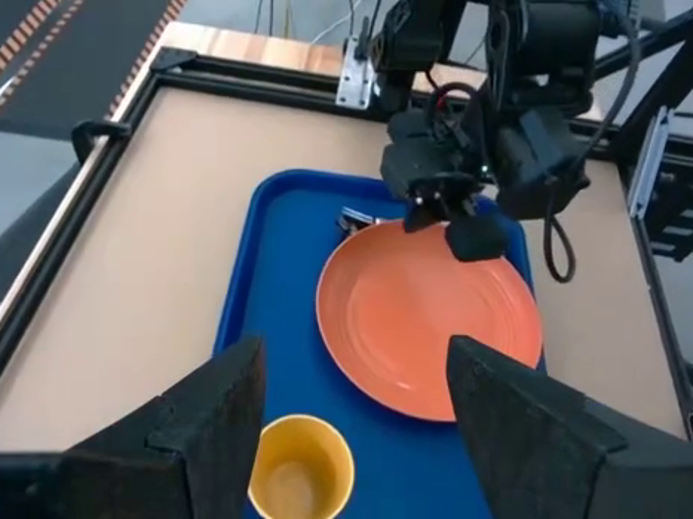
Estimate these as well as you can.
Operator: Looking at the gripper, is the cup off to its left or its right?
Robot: For the cup, it's left.
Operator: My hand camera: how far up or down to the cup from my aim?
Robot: Shift 29.7 centimeters down to line up.
